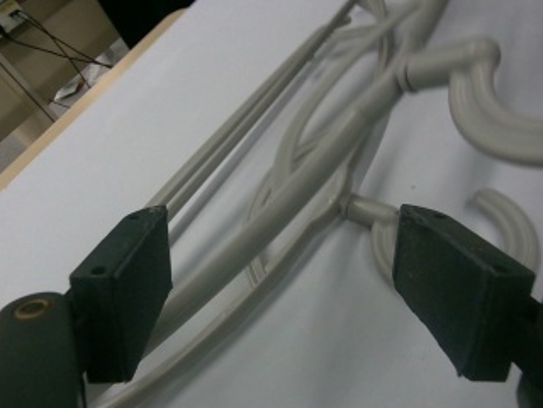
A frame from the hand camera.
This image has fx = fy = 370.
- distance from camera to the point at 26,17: 130.2 centimeters
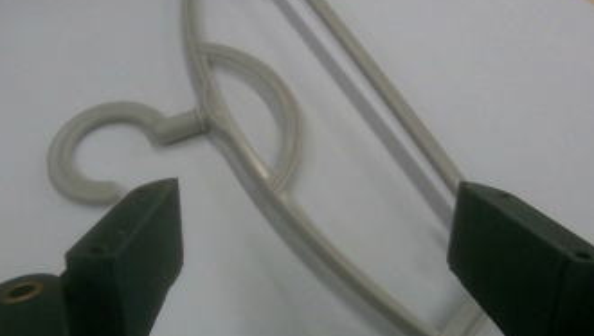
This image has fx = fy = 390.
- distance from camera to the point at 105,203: 19.1 centimeters
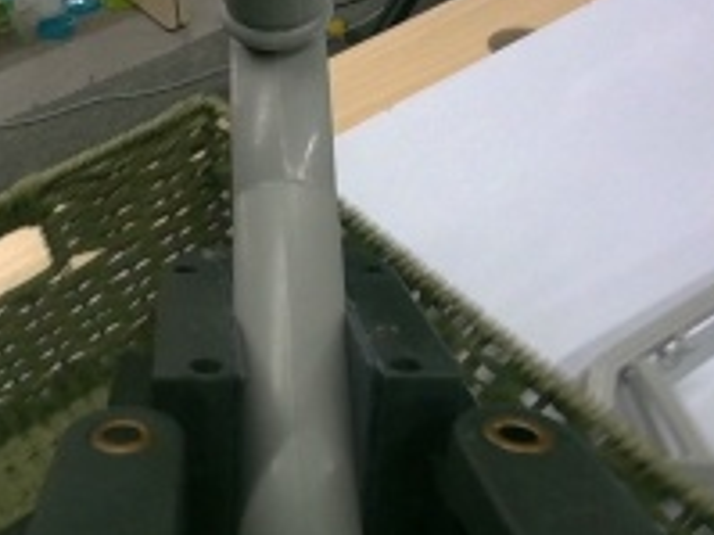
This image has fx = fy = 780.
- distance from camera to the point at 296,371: 8.9 centimeters
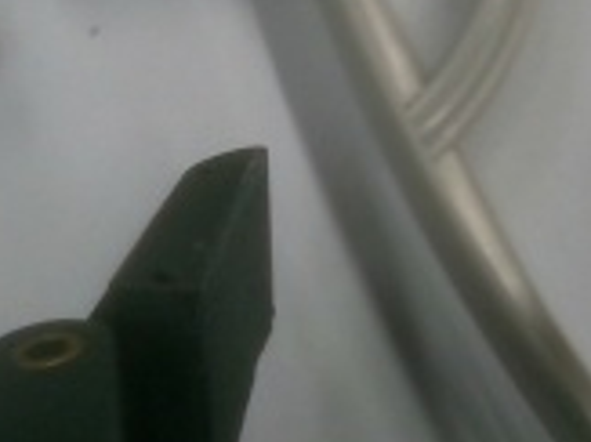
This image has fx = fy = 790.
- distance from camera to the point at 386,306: 13.3 centimeters
